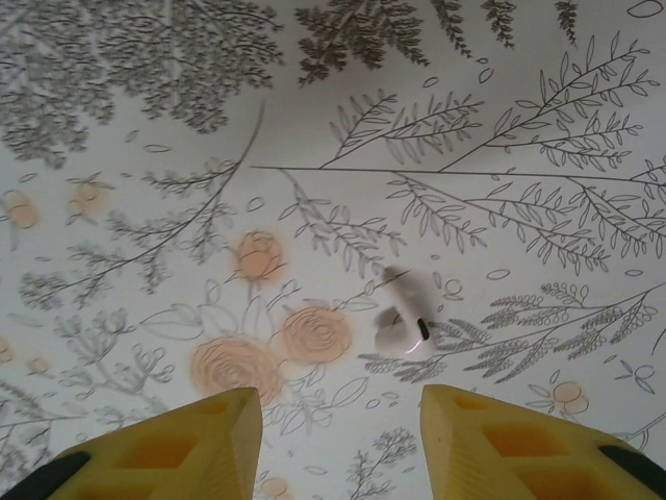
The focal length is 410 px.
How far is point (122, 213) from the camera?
15.1 cm

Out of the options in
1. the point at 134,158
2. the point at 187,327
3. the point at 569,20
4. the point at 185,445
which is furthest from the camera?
the point at 187,327

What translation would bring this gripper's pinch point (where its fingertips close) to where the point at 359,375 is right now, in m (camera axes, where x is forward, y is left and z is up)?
(0.075, -0.009, -0.016)

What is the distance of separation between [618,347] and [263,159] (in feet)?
0.495

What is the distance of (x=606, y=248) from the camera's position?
0.465ft

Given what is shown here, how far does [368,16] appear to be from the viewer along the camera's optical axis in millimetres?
123

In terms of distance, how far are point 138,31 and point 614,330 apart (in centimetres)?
19.8

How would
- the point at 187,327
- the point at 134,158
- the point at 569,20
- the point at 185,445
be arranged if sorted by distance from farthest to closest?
1. the point at 187,327
2. the point at 134,158
3. the point at 569,20
4. the point at 185,445

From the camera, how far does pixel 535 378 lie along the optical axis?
162 millimetres

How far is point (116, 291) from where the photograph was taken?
0.163 meters

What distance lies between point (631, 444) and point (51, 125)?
259 mm

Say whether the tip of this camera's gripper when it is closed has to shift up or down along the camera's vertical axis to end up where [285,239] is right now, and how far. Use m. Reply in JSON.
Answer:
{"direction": "up", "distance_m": 0.039}

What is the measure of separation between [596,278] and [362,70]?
0.363ft

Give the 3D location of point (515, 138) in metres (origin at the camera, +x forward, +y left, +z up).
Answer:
(0.132, -0.058, 0.036)

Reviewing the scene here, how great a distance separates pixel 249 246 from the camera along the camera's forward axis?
0.499 ft

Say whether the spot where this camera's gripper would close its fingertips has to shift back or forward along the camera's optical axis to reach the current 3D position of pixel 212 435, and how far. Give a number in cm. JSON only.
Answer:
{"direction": "back", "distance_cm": 2.5}

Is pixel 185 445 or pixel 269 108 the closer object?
pixel 185 445

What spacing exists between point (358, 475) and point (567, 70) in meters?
0.183

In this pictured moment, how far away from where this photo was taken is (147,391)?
0.180 meters

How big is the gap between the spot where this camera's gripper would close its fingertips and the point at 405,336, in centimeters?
6.4

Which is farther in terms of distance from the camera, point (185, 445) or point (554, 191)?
point (554, 191)

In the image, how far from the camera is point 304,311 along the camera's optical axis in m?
0.160

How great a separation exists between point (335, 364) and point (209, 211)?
0.257ft

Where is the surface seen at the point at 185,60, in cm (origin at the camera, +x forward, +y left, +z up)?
(13.1, 4.9, 6.1)

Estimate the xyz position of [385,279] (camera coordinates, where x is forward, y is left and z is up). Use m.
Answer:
(0.152, -0.018, -0.011)

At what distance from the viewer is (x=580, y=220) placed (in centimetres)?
13.9

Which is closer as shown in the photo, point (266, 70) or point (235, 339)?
point (266, 70)
